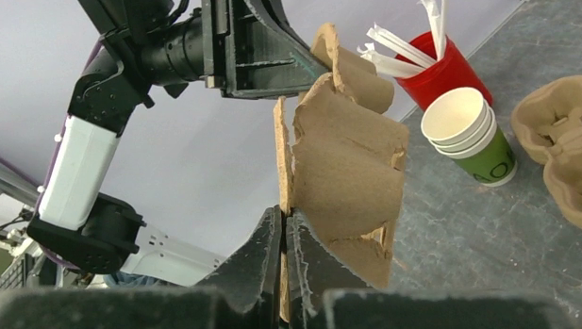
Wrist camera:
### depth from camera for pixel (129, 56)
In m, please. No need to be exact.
0.39 m

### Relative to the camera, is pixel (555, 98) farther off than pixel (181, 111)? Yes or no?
no

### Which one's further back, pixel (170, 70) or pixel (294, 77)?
pixel (170, 70)

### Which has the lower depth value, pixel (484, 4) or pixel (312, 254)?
pixel (312, 254)

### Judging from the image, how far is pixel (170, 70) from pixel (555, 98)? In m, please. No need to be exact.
0.49 m

